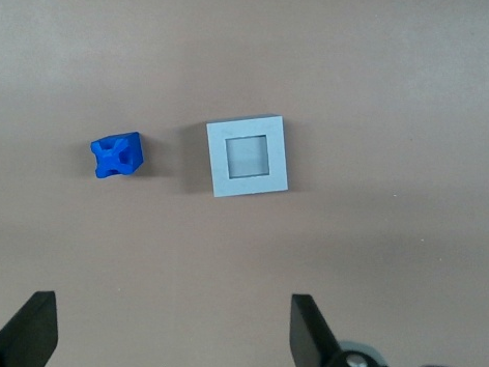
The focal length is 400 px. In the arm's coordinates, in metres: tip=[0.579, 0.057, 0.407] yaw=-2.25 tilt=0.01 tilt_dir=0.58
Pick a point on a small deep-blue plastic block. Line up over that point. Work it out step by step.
Small deep-blue plastic block: at (119, 154)
Spot straight below the gripper: (203, 158)
Error right in the image ≈ -0.101 m
Error up in the image ≈ 0.015 m
Image right, in the arm's axes = (cos(yaw), sin(yaw)) = (cos(-2.25), sin(-2.25)) = (-0.628, -0.778)
Image up, in the arm's axes = (-sin(yaw), cos(yaw)) = (0.778, -0.628)
Move = error right × image right + error up × image up = -0.101 × (-0.628, -0.778) + 0.015 × (0.778, -0.628) = (0.075, 0.069) m
New position = tip + move = (0.579, 0.057) + (0.075, 0.069) = (0.654, 0.126) m
Distance to move = √(0.075² + 0.069²) = 0.102 m
Lined up to begin with (within 0.02 m)? 0.102 ≥ 0.02, so no
